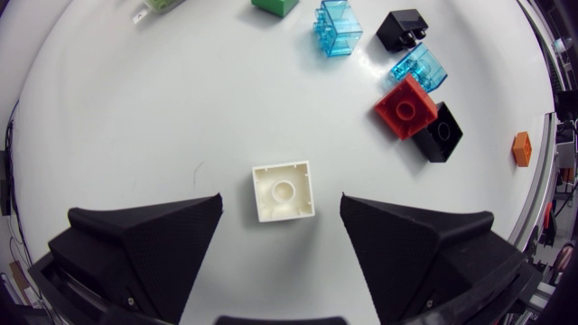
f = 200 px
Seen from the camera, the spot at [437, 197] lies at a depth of 12.8 centimeters.
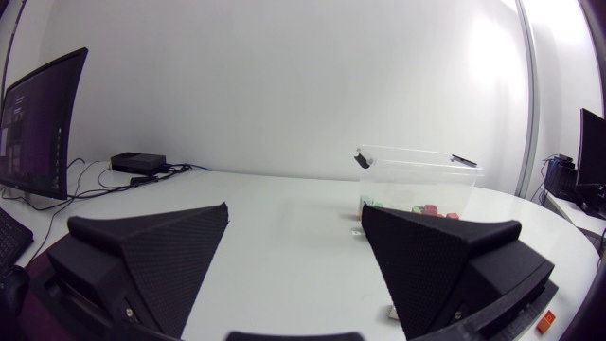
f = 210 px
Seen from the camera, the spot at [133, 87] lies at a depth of 74.7 centimeters.
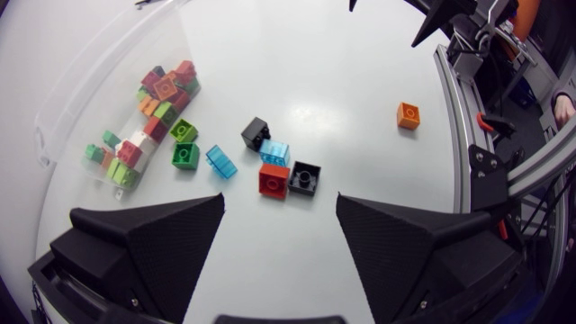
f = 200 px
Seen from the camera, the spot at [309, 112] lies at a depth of 29.6 centimeters.
